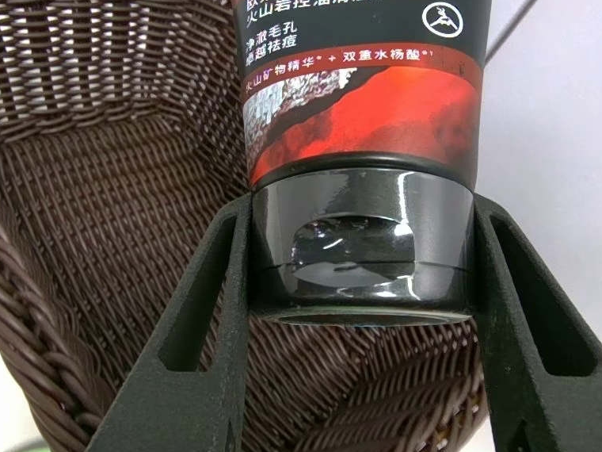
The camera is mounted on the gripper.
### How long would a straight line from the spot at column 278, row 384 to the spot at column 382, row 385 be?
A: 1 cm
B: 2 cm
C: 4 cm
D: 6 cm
D

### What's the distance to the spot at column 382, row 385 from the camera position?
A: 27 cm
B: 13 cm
A

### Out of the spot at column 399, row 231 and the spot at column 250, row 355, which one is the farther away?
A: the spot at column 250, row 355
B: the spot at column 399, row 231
A

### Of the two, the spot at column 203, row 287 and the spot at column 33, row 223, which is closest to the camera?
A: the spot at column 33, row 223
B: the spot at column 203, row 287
B

